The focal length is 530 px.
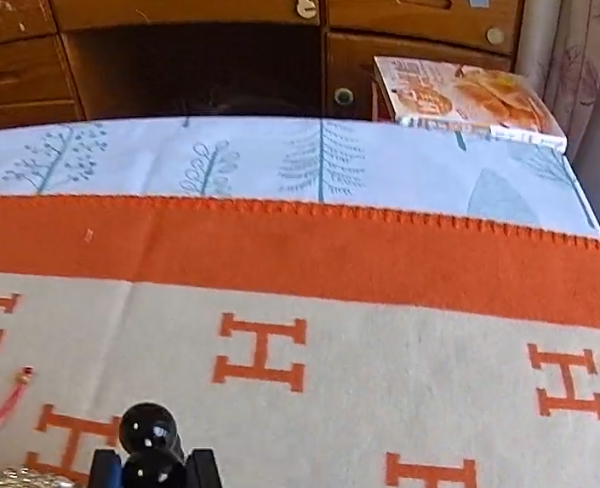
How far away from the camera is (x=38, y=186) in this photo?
364mm

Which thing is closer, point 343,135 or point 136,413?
point 136,413

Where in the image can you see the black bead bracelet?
[151, 475]

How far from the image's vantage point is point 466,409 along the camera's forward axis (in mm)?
245

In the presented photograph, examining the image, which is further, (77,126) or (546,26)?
(546,26)

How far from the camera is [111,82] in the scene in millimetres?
1042

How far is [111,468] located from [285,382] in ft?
0.518

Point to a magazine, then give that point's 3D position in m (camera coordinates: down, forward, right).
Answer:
[465, 96], at (-0.200, 0.665, 0.232)

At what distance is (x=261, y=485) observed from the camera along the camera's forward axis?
21.4cm

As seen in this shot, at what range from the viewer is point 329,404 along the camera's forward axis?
244mm

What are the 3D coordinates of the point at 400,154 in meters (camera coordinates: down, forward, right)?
(-0.069, 0.392, 0.079)

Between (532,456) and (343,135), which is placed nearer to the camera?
(532,456)

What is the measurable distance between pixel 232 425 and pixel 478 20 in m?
0.800

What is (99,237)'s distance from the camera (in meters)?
0.319

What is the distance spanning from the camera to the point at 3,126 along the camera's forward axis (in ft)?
3.400

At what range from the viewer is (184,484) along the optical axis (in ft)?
0.345

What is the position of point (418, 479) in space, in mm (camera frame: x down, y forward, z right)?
(103, 219, 59)

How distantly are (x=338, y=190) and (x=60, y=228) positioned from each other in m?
0.192

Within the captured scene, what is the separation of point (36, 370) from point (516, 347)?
266 mm
